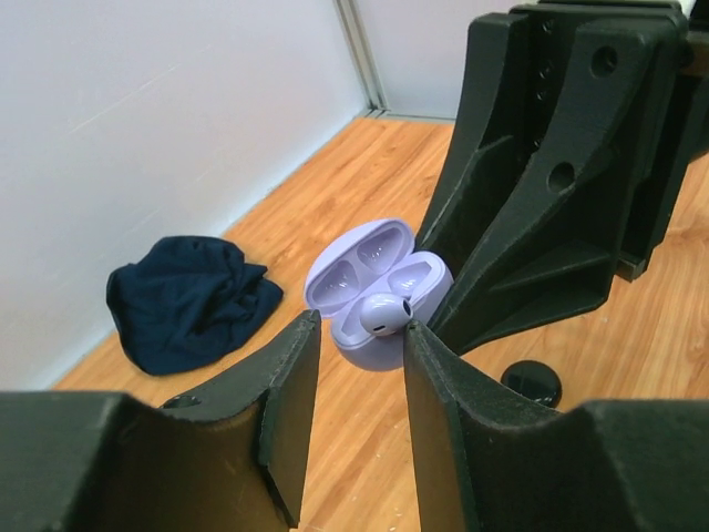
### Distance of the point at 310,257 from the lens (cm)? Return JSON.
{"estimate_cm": 59.9}

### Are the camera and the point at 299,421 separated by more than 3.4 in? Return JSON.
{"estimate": true}

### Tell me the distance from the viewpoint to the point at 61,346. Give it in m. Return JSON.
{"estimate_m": 0.608}

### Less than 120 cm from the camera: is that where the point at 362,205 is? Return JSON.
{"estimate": true}

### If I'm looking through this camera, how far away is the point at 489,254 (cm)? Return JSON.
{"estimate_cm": 14.5}

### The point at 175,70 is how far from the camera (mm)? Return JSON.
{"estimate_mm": 613}

